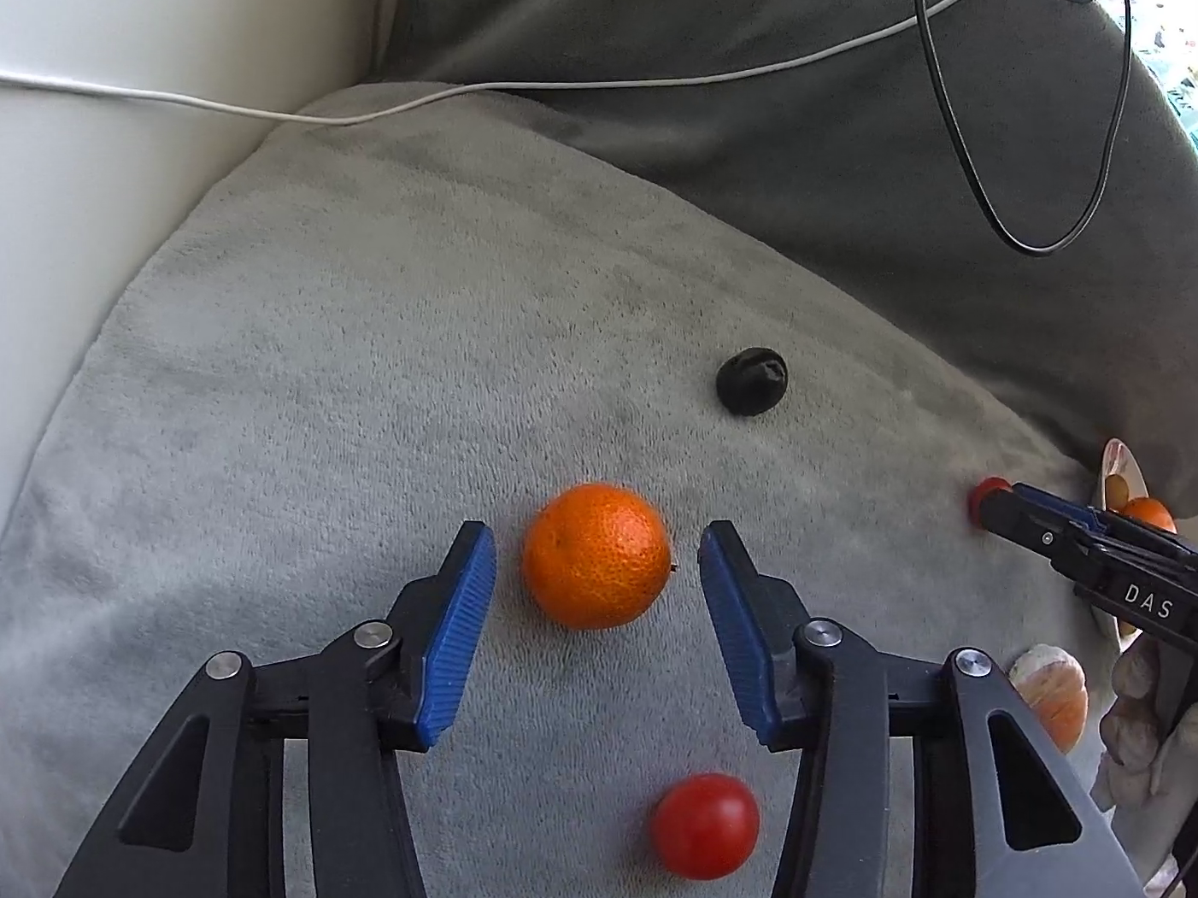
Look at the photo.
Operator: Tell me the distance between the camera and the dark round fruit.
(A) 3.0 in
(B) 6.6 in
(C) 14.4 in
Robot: B
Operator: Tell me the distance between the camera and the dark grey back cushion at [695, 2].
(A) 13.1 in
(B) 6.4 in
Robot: B
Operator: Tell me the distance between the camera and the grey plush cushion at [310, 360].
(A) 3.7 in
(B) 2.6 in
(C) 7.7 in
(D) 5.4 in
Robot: D
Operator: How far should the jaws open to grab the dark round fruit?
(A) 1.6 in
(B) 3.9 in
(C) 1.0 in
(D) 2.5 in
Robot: C
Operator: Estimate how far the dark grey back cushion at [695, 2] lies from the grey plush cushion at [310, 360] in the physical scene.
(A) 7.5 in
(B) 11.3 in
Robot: A
